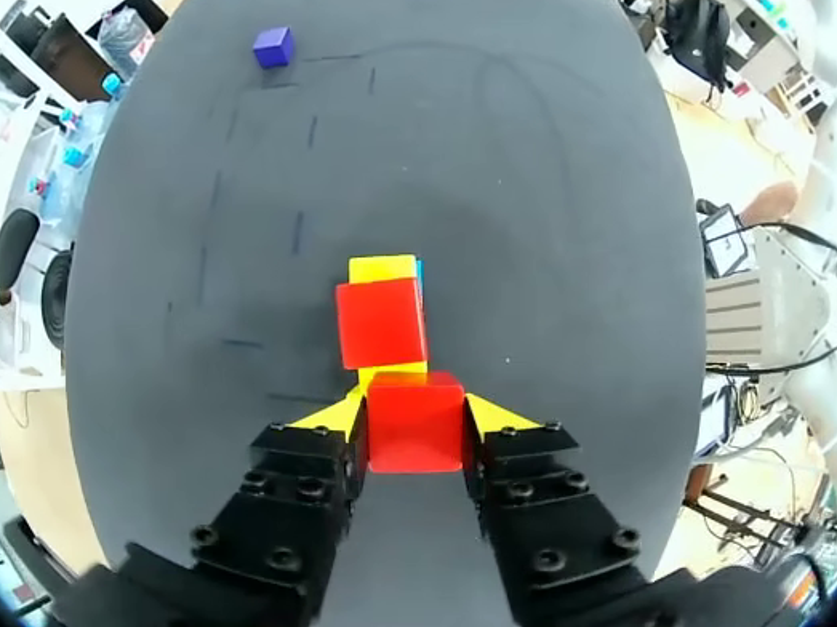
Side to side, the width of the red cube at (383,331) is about 2.9 centimeters.
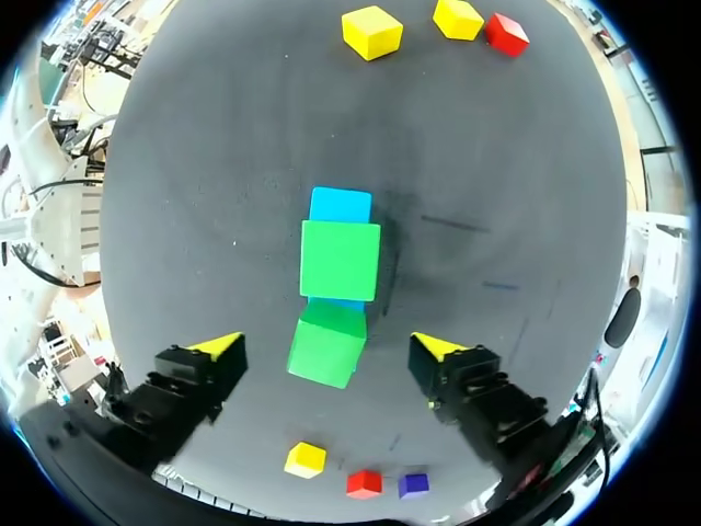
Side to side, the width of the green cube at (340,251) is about 2.8 centimeters.
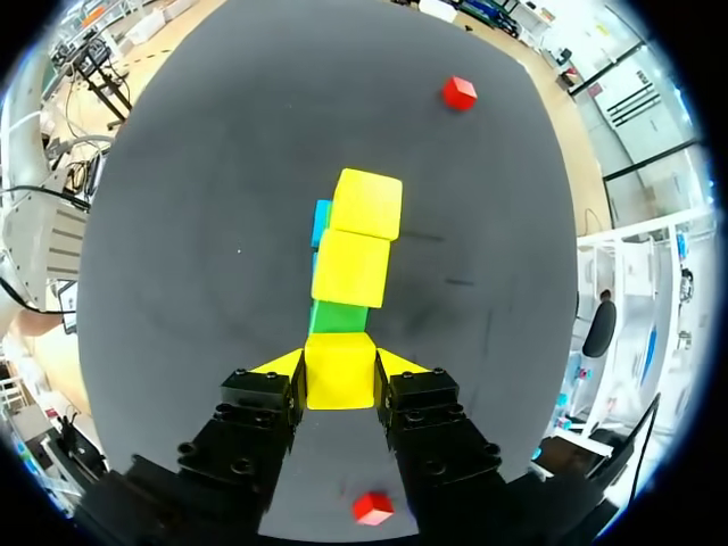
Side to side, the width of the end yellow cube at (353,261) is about 3.0 centimeters.
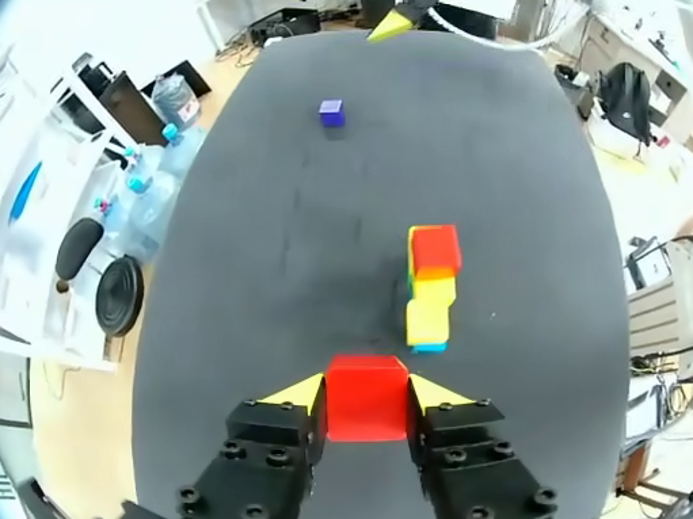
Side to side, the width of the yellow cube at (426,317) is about 3.1 centimeters.
